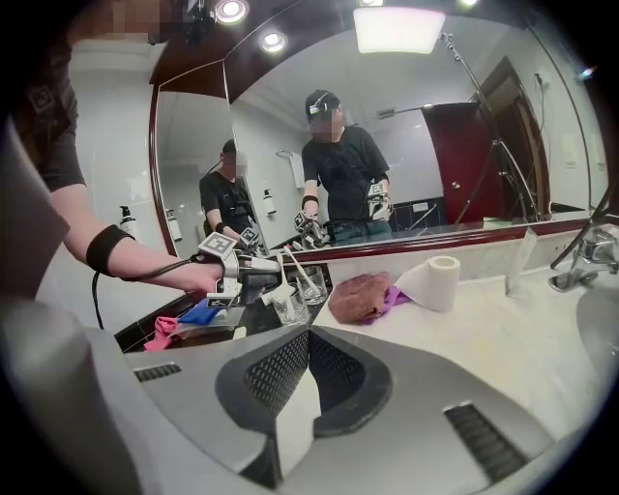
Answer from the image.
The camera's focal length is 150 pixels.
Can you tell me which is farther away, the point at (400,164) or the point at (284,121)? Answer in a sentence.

That's the point at (400,164).

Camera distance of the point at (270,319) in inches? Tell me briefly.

Maybe 15.3 inches.

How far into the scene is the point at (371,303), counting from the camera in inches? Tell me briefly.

Depth: 10.7 inches.

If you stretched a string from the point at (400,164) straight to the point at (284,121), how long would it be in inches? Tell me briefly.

Straight line: 68.3 inches.

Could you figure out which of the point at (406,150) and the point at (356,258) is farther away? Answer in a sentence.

It would be the point at (406,150).

